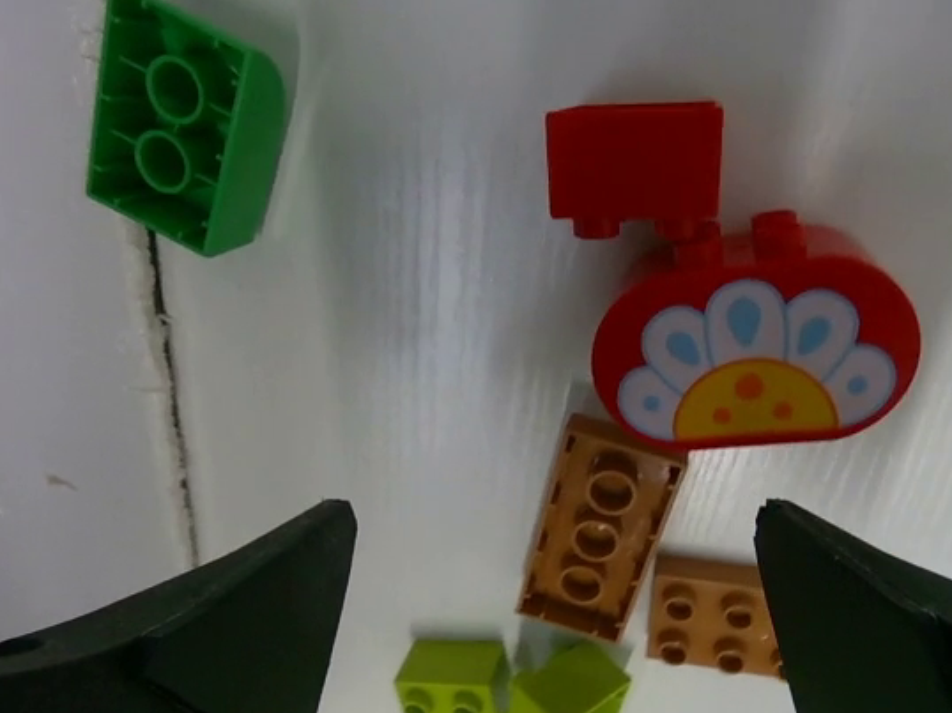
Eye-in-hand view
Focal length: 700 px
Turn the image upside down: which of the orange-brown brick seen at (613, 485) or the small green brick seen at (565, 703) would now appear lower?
the orange-brown brick

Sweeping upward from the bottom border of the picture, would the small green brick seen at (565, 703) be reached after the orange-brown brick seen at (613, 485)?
no

